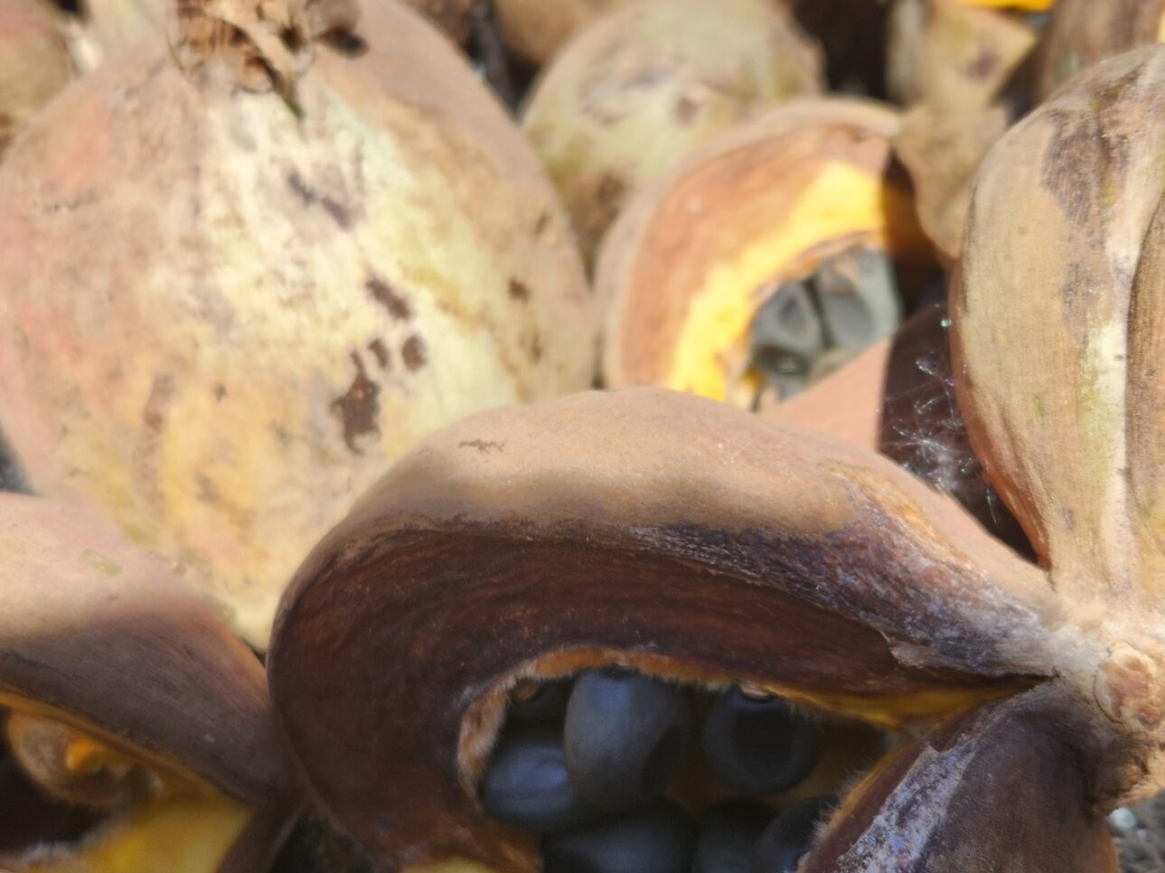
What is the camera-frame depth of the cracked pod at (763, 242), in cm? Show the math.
Edge pixels: (891, 108), (614, 387)
Physical size across the line of sight ~ 6.5 cm
Apparent size = sqrt((891 - 614)**2 + (387 - 108)**2) = 393 px
Focal length ~ 1540 px
Depth = focal length * physical size / apparent size = 1540 * 6.5 / 393 = 25.5 cm
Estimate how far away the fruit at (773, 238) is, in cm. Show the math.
Edge pixels: (887, 107), (611, 388)
Physical size across the line of sight ~ 6.5 cm
Apparent size = sqrt((887 - 611)**2 + (388 - 107)**2) = 394 px
Depth = focal length * physical size / apparent size = 1540 * 6.5 / 394 = 25.4 cm
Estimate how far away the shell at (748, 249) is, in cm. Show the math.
Edge pixels: (609, 387), (889, 108)
Physical size across the line of sight ~ 6.5 cm
Apparent size = sqrt((889 - 609)**2 + (387 - 108)**2) = 395 px
Depth = focal length * physical size / apparent size = 1540 * 6.5 / 395 = 25.3 cm
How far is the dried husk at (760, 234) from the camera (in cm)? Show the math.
Edge pixels: (891, 108), (613, 388)
Physical size across the line of sight ~ 6.5 cm
Apparent size = sqrt((891 - 613)**2 + (388 - 108)**2) = 395 px
Depth = focal length * physical size / apparent size = 1540 * 6.5 / 395 = 25.3 cm
